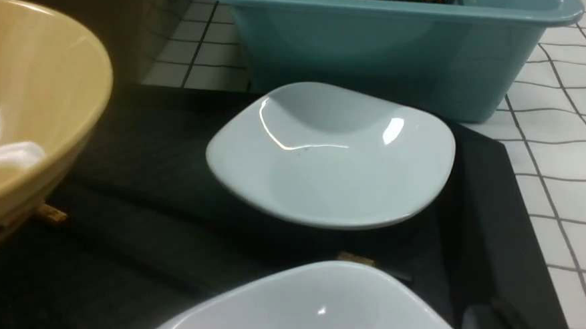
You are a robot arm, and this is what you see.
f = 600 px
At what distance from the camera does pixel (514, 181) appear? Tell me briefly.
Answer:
It's 334mm away.
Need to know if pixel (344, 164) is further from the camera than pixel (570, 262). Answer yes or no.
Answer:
Yes
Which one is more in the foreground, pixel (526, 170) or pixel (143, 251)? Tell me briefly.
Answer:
Pixel (143, 251) is closer.
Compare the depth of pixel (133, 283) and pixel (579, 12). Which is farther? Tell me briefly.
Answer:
Pixel (579, 12) sits farther back.
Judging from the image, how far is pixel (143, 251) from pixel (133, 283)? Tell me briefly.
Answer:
Straight line: 21mm.
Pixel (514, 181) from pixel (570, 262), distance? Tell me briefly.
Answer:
Around 52mm.
